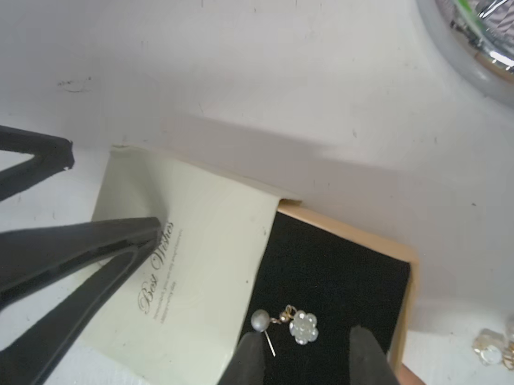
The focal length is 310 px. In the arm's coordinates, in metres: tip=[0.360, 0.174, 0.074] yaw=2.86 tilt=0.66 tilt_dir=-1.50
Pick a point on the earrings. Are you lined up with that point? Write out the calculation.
Earrings: pixel (302, 327)
Spot straight below the gripper: (304, 314)
Error right in the picture: about -0.001 m
Error up in the picture: about -0.004 m
Picture right, in the arm's axes = (cos(yaw), sin(yaw)) = (cos(2.86), sin(2.86)) = (-0.961, 0.278)
Picture up, in the arm's axes = (-sin(yaw), cos(yaw)) = (-0.278, -0.961)
Move = error right * picture right + error up * picture up = -0.001 * (-0.961, 0.278) + (-0.004) * (-0.278, -0.961) = (0.002, 0.004) m
New position = tip + move = (0.360, 0.174) + (0.002, 0.004) = (0.362, 0.178) m
Distance to move = sqrt(0.002^2 + 0.004^2) = 0.004 m
Lined up (within 0.02 m)? 0.004 < 0.02, so yes
